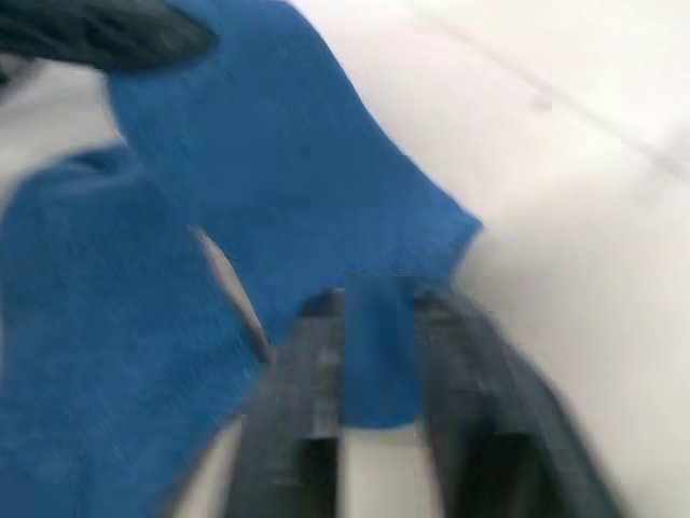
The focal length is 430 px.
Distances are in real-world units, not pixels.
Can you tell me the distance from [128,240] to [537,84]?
212 mm

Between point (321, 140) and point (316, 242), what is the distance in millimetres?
35

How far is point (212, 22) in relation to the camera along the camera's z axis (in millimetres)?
132

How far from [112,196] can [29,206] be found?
0.043m

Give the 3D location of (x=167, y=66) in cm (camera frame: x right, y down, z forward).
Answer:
(-5.4, -6.0, 13.2)

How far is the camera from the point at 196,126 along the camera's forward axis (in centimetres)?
13.9

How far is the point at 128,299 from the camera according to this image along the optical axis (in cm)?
15.3

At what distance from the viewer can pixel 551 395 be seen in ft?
0.209

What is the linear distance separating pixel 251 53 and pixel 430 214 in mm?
78

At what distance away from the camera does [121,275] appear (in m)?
0.158

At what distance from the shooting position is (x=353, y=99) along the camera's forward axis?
0.487ft

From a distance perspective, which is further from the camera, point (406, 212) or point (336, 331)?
point (406, 212)

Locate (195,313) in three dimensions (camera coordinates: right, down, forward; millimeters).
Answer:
(-50, 19, 148)

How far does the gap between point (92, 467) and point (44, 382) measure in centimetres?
3.6

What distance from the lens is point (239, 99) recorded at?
13.9 cm

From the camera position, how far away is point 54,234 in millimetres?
167

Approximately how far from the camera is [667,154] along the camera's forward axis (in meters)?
0.188

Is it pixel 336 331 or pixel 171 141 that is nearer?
pixel 336 331

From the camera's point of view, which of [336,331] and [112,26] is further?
[112,26]

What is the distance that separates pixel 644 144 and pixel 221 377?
0.207 m

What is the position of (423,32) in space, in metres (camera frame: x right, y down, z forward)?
(0.051, -0.138, 0.259)
